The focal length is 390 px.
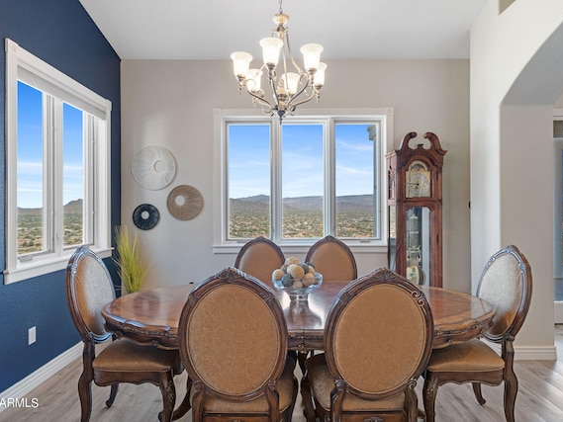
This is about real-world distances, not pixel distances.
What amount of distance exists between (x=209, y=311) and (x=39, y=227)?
2214mm

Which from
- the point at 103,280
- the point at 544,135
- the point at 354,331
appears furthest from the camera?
the point at 544,135

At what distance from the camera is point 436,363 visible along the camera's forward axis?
1.96 m

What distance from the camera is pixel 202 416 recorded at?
1.58 m

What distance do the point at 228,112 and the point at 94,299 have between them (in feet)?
8.31

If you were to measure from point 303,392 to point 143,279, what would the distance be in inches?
103

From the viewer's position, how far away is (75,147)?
11.7ft

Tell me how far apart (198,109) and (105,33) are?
43.4 inches

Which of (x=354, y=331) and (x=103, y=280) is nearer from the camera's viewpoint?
(x=354, y=331)

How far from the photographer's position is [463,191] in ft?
13.4

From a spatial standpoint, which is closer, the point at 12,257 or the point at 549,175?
the point at 12,257

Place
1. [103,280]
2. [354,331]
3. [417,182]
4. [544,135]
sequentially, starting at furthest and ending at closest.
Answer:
[417,182], [544,135], [103,280], [354,331]

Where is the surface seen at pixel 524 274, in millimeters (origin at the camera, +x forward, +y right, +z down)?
(2017, 1271, 331)

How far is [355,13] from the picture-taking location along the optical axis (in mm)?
3500

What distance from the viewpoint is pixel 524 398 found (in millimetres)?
2500

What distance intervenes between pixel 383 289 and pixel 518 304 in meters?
1.02

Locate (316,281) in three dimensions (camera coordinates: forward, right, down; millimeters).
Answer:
(2116, 189, 384)

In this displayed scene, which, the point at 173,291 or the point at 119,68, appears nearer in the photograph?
the point at 173,291

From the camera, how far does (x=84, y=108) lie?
347 centimetres

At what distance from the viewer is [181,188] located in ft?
13.5

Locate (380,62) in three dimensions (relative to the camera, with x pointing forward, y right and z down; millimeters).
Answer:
(4099, 1047, -1570)

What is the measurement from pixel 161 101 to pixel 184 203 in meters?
1.11

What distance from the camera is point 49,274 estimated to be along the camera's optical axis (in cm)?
297
